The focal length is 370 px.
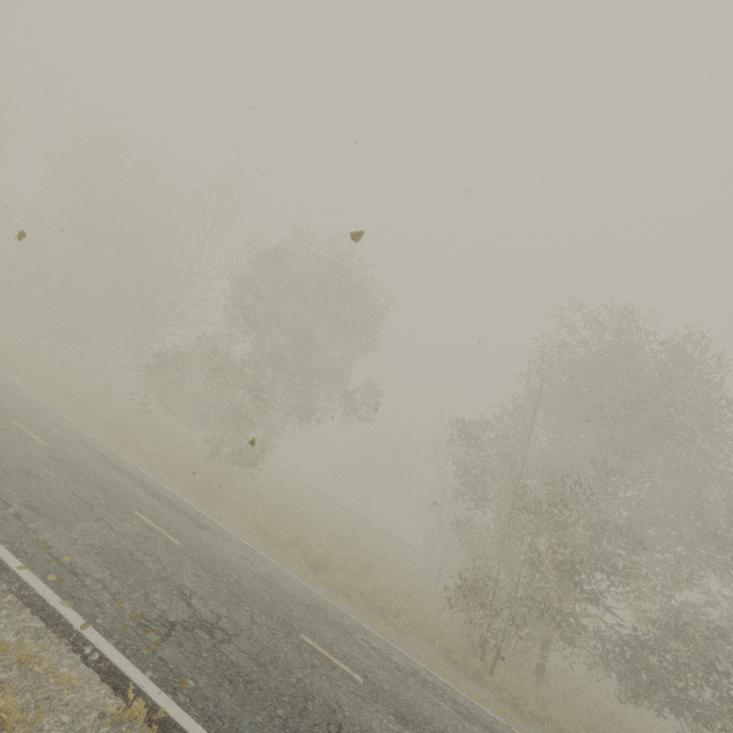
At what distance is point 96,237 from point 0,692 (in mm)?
27974

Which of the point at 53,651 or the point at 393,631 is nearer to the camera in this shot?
the point at 53,651

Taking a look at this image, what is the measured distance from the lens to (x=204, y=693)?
16.2ft

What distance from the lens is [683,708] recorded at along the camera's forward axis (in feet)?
39.3

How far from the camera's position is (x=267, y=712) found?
5.18 m

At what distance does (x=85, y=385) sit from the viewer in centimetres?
2350

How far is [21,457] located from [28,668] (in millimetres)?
6162

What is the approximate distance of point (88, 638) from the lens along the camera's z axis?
189 inches

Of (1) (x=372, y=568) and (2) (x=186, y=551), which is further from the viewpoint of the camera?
(1) (x=372, y=568)

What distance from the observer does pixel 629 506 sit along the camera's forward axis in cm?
1764

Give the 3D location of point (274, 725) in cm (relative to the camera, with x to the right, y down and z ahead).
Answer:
(-126, 493, 503)

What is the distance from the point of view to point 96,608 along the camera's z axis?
534 cm

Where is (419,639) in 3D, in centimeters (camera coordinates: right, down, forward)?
(185, 951, 1276)

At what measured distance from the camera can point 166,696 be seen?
4.59m

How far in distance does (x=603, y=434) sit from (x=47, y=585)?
1717 centimetres

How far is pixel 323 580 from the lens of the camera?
505 inches

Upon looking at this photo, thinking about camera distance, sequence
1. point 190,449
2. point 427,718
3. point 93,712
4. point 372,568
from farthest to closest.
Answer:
point 190,449 → point 372,568 → point 427,718 → point 93,712

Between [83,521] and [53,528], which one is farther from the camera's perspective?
[83,521]

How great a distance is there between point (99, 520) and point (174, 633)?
3.42m

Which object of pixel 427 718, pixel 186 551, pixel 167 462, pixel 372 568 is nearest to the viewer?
pixel 427 718

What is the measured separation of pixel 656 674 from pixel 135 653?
682 inches
